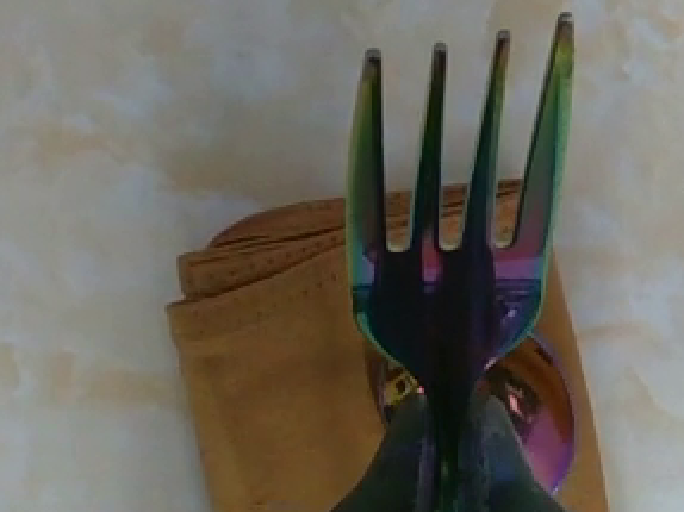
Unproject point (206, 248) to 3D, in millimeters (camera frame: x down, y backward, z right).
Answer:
(-1, -232, -29)

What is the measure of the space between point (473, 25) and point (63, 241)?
0.102 metres

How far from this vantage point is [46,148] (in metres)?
0.233

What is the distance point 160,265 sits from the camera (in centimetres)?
23.3

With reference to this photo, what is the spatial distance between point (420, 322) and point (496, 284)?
1.1cm

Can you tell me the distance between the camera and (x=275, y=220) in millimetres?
228

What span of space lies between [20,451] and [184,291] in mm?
52

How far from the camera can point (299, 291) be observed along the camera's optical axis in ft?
0.730

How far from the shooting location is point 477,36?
227mm

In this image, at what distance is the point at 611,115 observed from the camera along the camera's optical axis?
22.7 cm

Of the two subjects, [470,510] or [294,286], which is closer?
[470,510]

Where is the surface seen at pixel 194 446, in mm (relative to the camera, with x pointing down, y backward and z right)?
(43, -236, -33)

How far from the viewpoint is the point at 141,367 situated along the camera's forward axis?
0.235 m

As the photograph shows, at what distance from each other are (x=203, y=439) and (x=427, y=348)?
0.111m

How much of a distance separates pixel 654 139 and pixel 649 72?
1.5cm

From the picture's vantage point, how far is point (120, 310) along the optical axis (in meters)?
0.234

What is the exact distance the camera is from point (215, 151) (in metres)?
0.231

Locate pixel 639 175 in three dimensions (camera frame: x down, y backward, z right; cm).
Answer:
(-1.8, -22.7, 6.7)

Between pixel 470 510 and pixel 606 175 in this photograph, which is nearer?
pixel 470 510

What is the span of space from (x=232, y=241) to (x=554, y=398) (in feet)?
0.259
